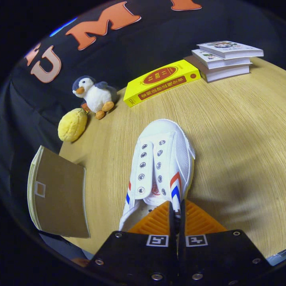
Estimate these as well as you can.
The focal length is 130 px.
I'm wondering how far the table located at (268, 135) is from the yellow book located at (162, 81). 33.2 cm
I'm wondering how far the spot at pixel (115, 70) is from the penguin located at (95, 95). 28.8 cm
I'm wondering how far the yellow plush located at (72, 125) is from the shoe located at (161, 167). 49.5 cm
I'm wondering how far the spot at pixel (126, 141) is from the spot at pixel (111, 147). 5.5 cm
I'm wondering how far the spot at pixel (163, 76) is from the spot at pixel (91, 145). 35.5 cm
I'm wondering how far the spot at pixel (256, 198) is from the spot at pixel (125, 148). 29.7 cm
